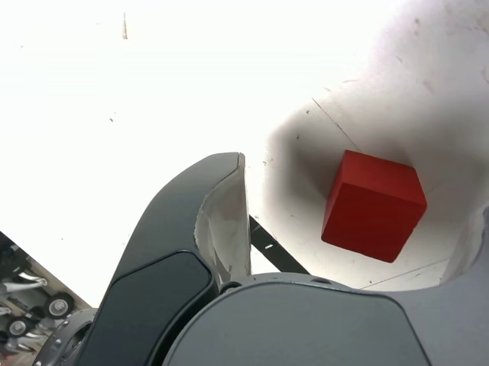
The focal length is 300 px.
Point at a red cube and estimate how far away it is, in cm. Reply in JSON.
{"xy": [371, 203], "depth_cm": 14.4}
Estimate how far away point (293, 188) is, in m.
0.201
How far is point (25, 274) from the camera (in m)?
1.818
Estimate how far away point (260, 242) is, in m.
0.235
